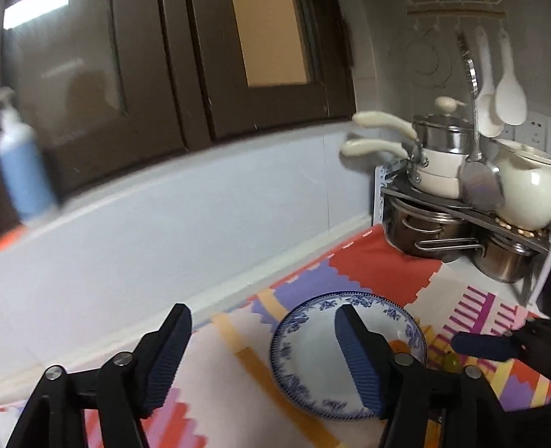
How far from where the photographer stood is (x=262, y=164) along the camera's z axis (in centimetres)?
38.0

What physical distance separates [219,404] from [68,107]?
0.454 meters

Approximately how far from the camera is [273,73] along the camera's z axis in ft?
1.379

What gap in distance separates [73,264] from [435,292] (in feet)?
1.843

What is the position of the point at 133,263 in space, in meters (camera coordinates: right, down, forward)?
(-0.190, 0.050, 0.307)

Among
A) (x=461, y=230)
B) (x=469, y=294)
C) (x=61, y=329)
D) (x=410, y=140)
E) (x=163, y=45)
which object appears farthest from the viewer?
(x=410, y=140)

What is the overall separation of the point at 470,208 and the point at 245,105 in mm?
430

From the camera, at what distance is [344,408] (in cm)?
23.3

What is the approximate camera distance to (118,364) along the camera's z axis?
65 millimetres

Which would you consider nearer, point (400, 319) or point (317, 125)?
point (400, 319)

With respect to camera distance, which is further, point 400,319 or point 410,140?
point 410,140

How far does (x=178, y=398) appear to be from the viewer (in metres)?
0.270

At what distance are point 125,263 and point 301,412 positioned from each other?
0.294 m

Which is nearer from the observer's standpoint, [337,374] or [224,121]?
[337,374]

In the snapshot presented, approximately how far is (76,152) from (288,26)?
1.443ft

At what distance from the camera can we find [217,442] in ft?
0.703

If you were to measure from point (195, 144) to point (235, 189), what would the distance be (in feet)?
0.328

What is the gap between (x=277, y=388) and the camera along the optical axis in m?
0.280

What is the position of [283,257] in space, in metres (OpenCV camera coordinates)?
(0.014, 0.060, 0.458)

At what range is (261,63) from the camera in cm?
39.9

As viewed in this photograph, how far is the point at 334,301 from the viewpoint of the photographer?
39.7 centimetres

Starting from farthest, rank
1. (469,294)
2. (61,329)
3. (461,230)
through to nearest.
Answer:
(461,230) → (469,294) → (61,329)

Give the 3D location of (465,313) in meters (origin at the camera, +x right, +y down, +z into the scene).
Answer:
(0.320, 0.141, 0.326)
